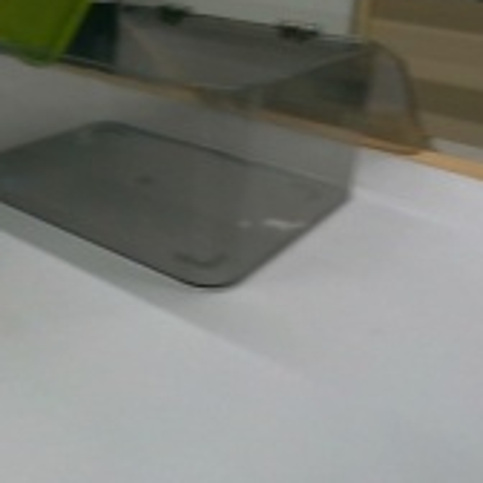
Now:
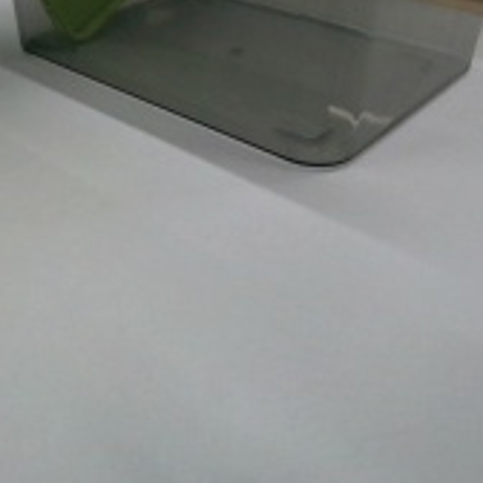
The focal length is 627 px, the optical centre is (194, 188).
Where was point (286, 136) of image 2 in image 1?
[183, 260]
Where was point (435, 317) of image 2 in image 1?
[307, 425]
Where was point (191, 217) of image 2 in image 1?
[93, 336]
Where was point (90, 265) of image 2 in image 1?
out of view
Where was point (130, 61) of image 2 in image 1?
[45, 190]
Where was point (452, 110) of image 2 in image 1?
[336, 235]
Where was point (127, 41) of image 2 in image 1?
[43, 172]
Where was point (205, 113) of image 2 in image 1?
[112, 238]
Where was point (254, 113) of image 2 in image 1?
[155, 239]
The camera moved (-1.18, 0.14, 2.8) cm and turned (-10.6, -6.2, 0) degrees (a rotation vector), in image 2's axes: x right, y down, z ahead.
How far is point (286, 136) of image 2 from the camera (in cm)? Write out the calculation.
In image 1: (183, 260)
Lens distortion: small
With the camera's turn undone = (183, 260) rotated by (10.6, 6.2, 0) degrees = (251, 144)
Disparity in x = 251 - 286 = -35 px
Pixels from centre = 251 - 194 = 57 px
Depth = (focal length · move right - pixels from centre · move ahead) / disparity = (627 · (-1.18) - 57 · 2.8) / (-35) = (-739.86 - 159.6) / (-35) = -899.46 / (-35) = 25.7 cm
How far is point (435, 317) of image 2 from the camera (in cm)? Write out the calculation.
In image 1: (307, 425)
Lens distortion: small
With the camera's turn undone = (307, 425) rotated by (10.6, 6.2, 0) degrees = (371, 304)
Disparity in x = 371 - 435 = -64 px
Pixels from centre = 371 - 194 = 177 px
Depth = (focal length · move right - pixels from centre · move ahead) / disparity = (627 · (-1.18) - 177 · 2.8) / (-64) = (-739.86 - 495.6) / (-64) = -1235.46 / (-64) = 19.3 cm
